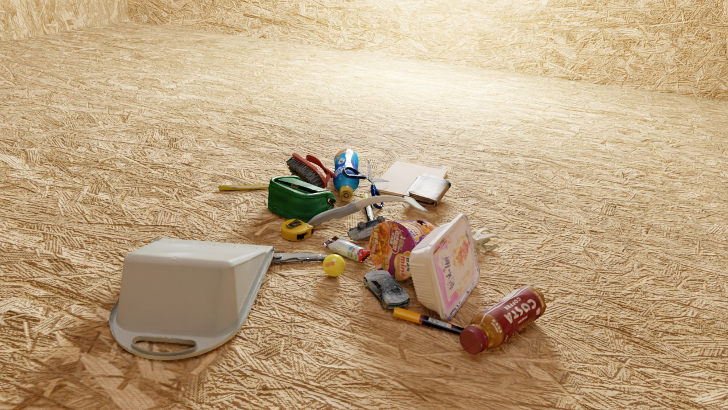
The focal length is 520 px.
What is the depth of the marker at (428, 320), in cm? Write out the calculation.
Edge pixels: (392, 311), (461, 331)
Real size across the line of sight ≈ 11.5 cm
Size in the image = √((461 - 392)² + (331 - 311)²) = 72 px
Depth = focal length · real size / size in the image = 520 · 11.5 / 72 = 83.1 cm
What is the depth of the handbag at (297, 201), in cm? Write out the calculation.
Edge pixels: (270, 180), (333, 208)
Real size across the line of sight ≈ 15.3 cm
Size in the image = √((333 - 270)² + (208 - 180)²) = 69 px
Depth = focal length · real size / size in the image = 520 · 15.3 / 69 = 115.3 cm
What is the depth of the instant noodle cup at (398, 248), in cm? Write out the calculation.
Edge pixels: (425, 220), (396, 279)
Real size across the line of sight ≈ 12.2 cm
Size in the image = √((425 - 396)² + (279 - 220)²) = 66 px
Depth = focal length · real size / size in the image = 520 · 12.2 / 66 = 96.1 cm
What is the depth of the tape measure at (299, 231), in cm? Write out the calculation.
Edge pixels: (280, 229), (314, 229)
Real size across the line of sight ≈ 6.8 cm
Size in the image = 314 - 280 = 34 px
Depth = focal length · real size / size in the image = 520 · 6.8 / 34 = 104.0 cm
